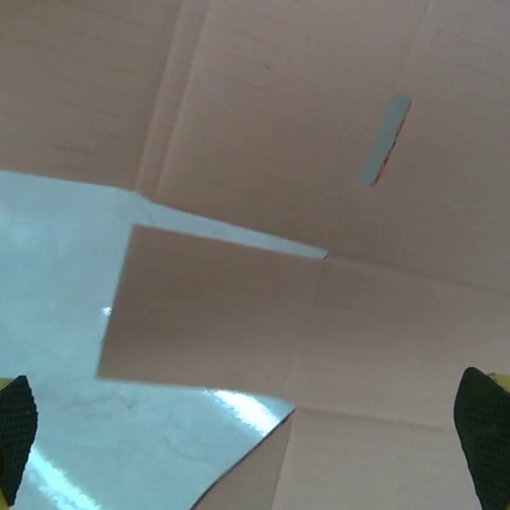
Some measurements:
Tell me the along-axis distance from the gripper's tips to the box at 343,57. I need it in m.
About 0.025 m.
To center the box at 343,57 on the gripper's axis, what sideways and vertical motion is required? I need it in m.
0.018 m right, then 0.062 m up.
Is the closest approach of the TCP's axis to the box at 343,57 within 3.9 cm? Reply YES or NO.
NO
